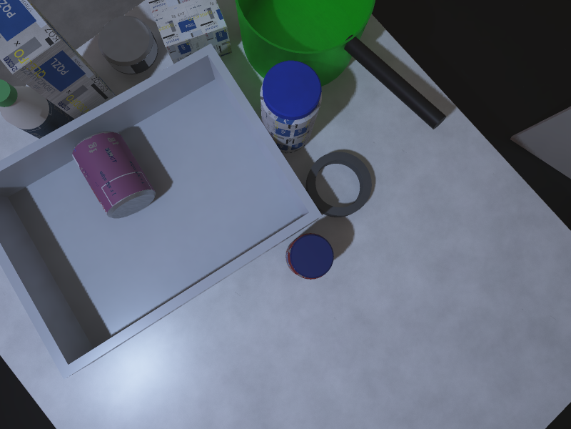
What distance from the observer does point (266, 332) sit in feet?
1.83

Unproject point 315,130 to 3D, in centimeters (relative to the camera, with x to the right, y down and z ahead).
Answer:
(5.0, -13.9, 60.1)

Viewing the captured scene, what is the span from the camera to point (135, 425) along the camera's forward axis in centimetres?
53.4

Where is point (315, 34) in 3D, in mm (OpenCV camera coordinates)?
(52, -306, 617)

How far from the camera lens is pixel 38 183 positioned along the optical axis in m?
0.57

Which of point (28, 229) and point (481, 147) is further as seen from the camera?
point (481, 147)

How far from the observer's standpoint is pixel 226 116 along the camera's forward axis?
0.59m

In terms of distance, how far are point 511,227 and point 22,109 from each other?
738 millimetres

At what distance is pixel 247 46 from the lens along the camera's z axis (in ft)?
1.85

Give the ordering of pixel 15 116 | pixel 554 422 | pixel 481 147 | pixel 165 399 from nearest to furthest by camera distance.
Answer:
pixel 15 116, pixel 165 399, pixel 481 147, pixel 554 422

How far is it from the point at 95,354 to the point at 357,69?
23.03 inches

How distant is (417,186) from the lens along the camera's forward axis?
59.6 centimetres

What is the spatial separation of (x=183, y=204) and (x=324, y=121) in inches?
10.51

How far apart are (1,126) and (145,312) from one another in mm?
376

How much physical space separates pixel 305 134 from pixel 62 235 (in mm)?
403

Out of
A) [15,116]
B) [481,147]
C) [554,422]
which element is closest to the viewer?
[15,116]

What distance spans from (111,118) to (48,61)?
12.6cm

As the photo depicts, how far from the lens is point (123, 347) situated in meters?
0.55

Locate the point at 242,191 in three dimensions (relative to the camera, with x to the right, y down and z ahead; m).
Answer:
(-0.069, -0.036, 0.580)

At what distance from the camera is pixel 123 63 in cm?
56.6

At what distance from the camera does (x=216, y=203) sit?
0.58 m
